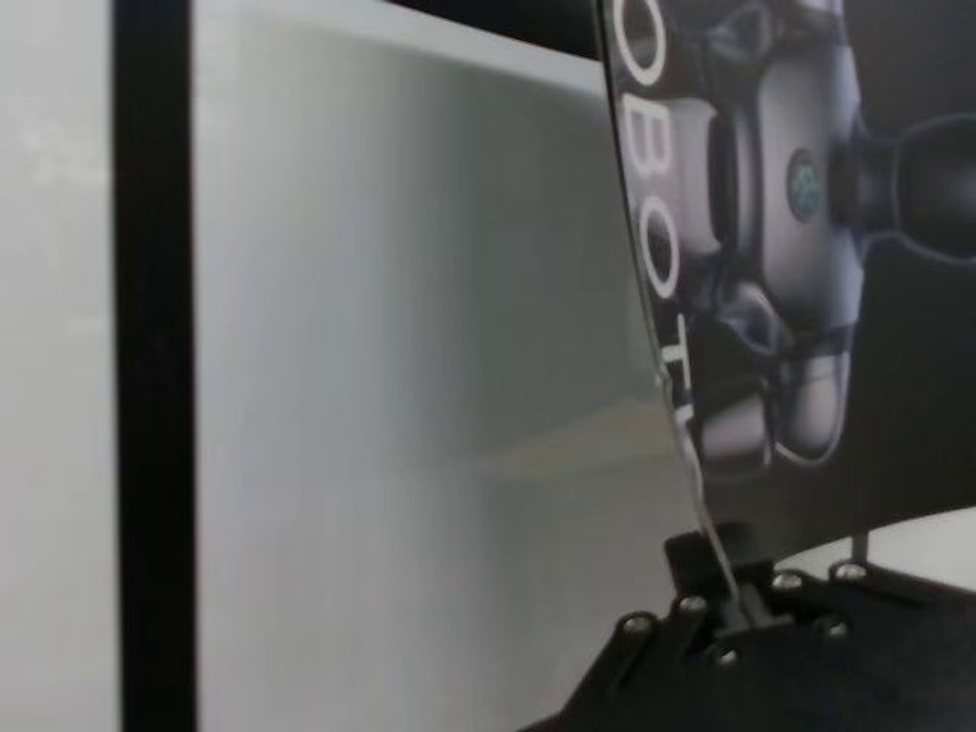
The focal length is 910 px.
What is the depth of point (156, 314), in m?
0.174
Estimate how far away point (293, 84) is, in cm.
18.8
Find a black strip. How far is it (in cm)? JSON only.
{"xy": [150, 29], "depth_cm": 16.9}
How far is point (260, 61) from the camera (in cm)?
18.4
